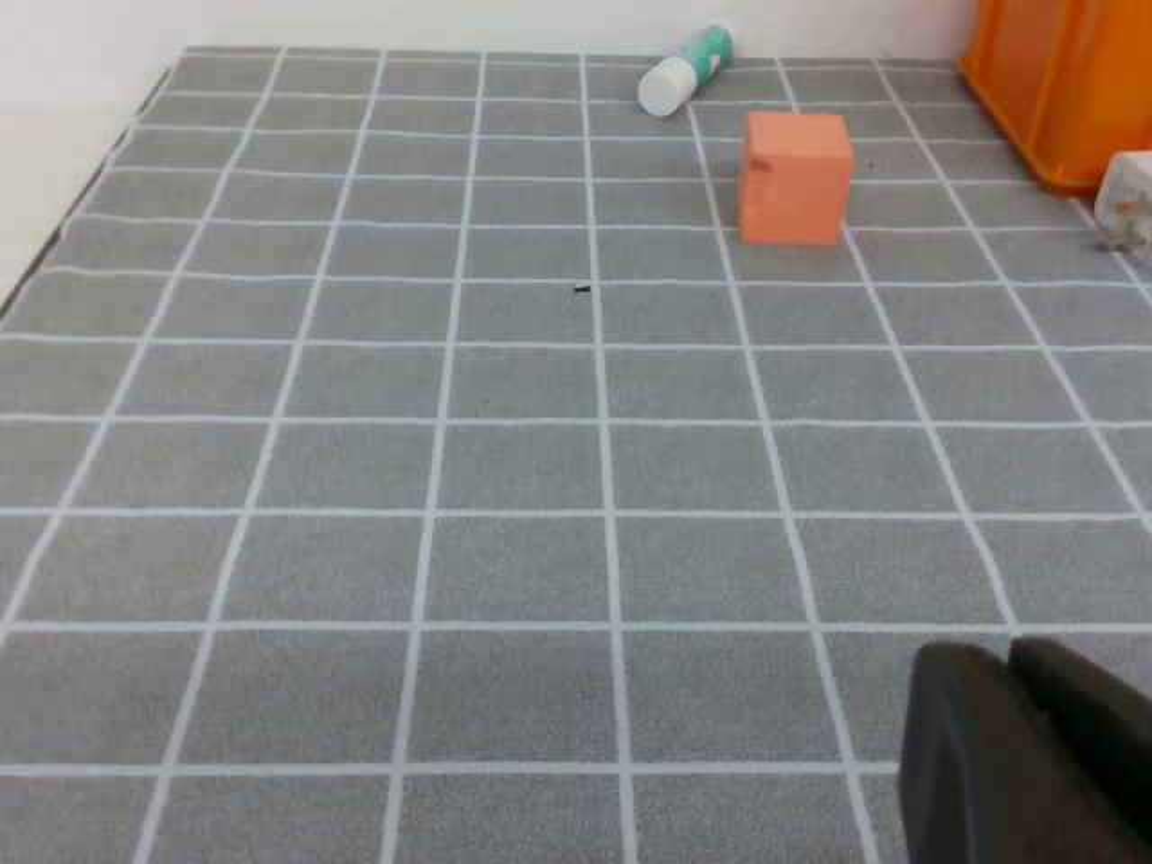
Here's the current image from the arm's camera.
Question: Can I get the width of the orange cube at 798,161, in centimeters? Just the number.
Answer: 4.0

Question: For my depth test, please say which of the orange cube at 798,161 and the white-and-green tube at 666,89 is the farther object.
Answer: white-and-green tube

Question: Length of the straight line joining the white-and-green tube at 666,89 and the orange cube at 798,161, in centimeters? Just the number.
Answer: 13.5

